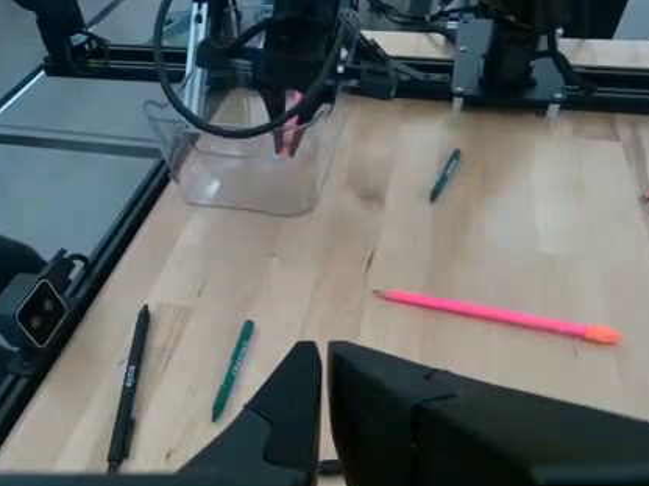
Q: Explaining to a person looking back at the camera: is the black pen at 131,379 on their right or left relative to the long pink pencil at 599,334?
A: right
Q: Would the claim 'the black pen at 131,379 sits to the left of the dark green pen at 248,324 from the camera's view' be a mistake?
A: no
Q: If the dark green pen at 248,324 should be pushed toward the long pink pencil at 599,334, do the fingers go on its right or left side in the camera image?
A: left
